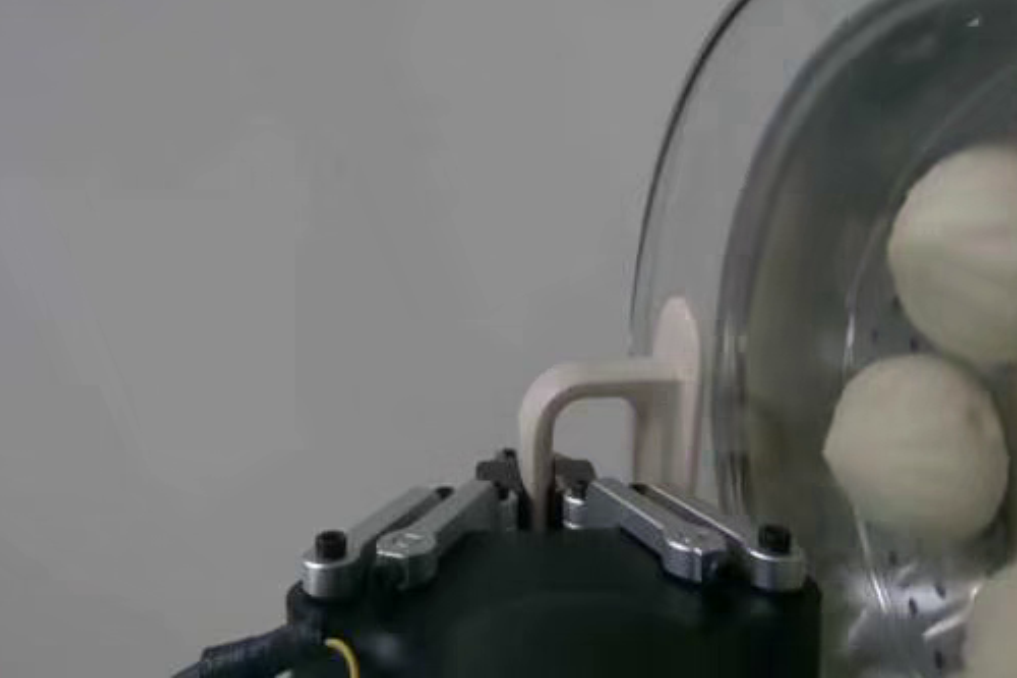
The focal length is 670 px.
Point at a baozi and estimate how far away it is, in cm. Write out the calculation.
Pixel: (1001, 247)
Edge pixels: (1008, 145), (1008, 363)
Apparent size = 363 − 145 = 218 px
Physical size ≈ 7.6 cm
Depth = focal length × physical size / apparent size = 670 × 7.6 / 218 = 23.4 cm
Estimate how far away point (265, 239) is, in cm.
52.0
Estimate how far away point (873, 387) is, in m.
0.293
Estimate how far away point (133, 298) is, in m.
0.525
